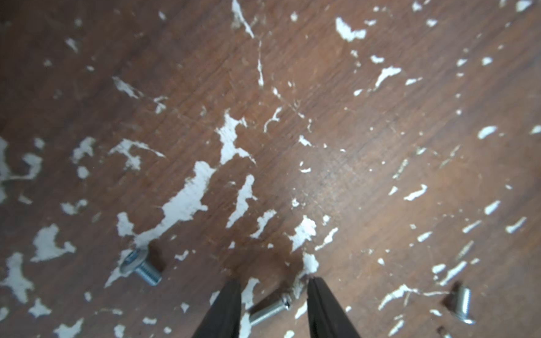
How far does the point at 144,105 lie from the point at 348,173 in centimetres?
8.5

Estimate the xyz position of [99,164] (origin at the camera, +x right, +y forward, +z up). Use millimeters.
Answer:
(-64, 78, 2)

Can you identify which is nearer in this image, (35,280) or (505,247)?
(35,280)

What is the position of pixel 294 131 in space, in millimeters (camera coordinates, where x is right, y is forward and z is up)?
(10, 83, 14)

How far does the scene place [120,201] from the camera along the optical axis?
0.082 metres

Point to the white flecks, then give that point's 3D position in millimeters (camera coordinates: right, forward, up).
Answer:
[181, 203], at (-36, 85, -13)

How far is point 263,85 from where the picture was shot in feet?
0.257

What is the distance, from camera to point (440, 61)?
8.4 cm

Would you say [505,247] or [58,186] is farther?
[505,247]

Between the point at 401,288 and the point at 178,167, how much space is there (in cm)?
12.4

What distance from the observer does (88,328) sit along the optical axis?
0.093m

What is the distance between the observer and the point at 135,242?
0.086 meters

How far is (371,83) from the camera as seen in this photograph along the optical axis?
0.272 ft

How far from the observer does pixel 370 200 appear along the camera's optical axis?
0.309 ft

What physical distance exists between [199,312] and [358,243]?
0.269 ft

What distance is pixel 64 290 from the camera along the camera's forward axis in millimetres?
88

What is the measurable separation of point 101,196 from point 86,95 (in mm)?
35
